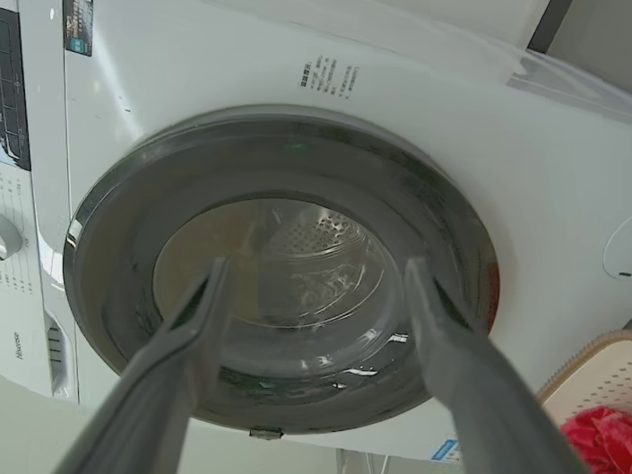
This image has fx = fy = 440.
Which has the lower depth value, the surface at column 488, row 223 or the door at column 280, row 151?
The door at column 280, row 151
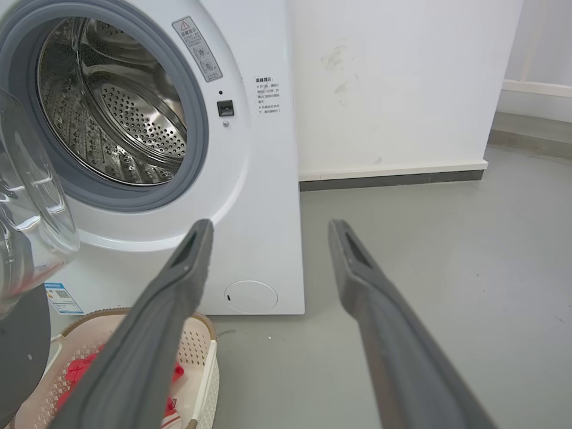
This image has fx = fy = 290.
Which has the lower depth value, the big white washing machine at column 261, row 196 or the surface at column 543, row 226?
The big white washing machine at column 261, row 196
